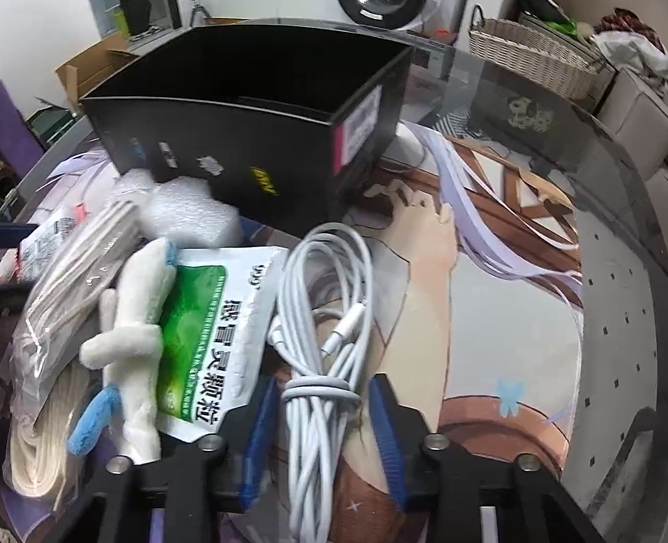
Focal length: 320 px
Query: Which sits in front relative to the camera, point [281, 153] or point [457, 452]? Tell me briefly.
Result: I'd say point [457, 452].
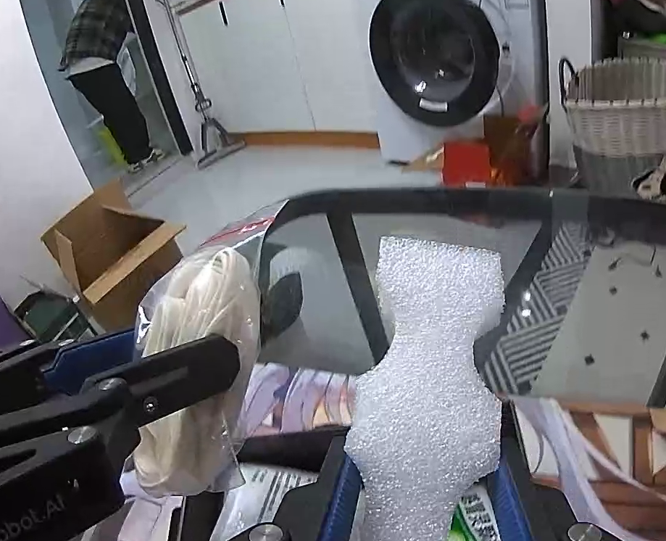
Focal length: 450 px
Query: Which sits in front relative to the camera, point [190, 79] or point [403, 508]? Tell me briefly.
Result: I'd say point [403, 508].
